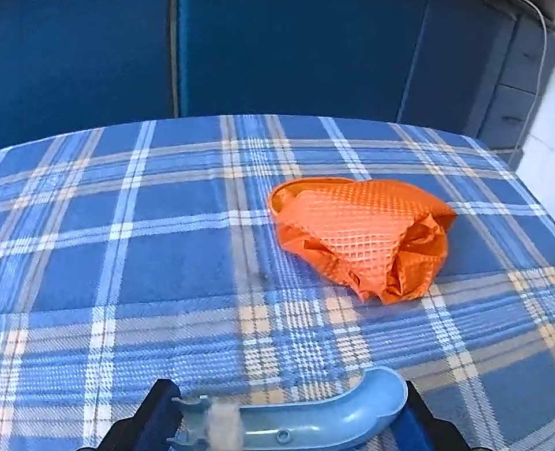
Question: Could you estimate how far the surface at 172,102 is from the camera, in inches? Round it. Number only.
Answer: 19

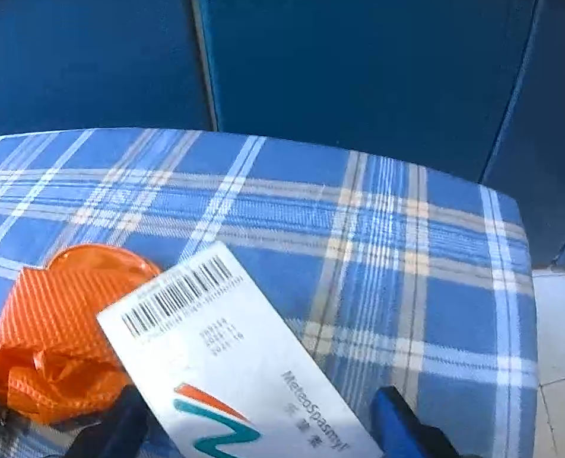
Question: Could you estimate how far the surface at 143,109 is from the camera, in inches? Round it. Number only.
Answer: 19

